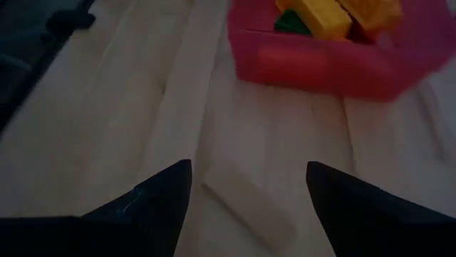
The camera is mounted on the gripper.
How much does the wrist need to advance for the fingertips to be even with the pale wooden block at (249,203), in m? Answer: Something like 0.056 meters.
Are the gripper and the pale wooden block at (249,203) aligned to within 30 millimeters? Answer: no
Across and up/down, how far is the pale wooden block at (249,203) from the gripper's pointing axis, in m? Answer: Shift 0.005 meters right and 0.064 meters down.
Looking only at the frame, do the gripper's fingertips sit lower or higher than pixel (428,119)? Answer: In the frame, the gripper's fingertips appear lower than pixel (428,119).
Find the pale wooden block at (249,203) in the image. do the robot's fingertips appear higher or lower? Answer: The robot's fingertips are higher in the image.
